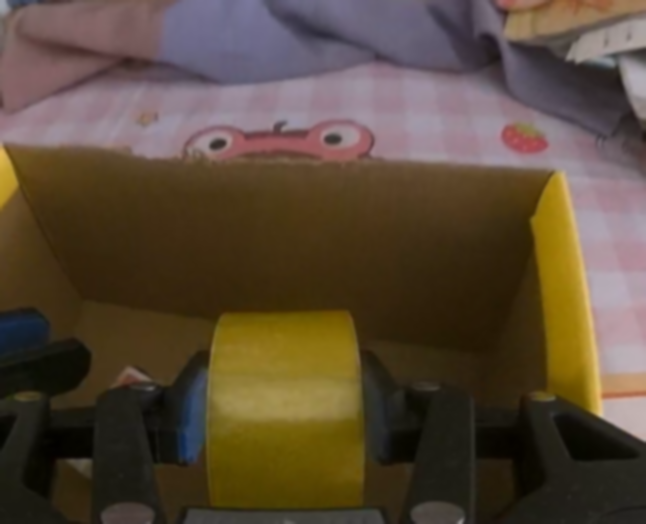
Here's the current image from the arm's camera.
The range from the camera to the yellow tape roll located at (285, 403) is 11.4 cm.
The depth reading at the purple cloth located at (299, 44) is 44.4 cm.
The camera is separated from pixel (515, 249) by 19.9 cm.
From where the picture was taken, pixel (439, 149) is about 37.3 cm away.
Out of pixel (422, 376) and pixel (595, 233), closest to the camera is pixel (422, 376).
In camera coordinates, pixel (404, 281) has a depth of 22.6 cm.
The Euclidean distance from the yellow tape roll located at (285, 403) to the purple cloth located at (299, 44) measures 40.0 cm.
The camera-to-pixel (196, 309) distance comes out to 27.6 cm.
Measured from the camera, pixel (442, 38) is 43.8 cm away.
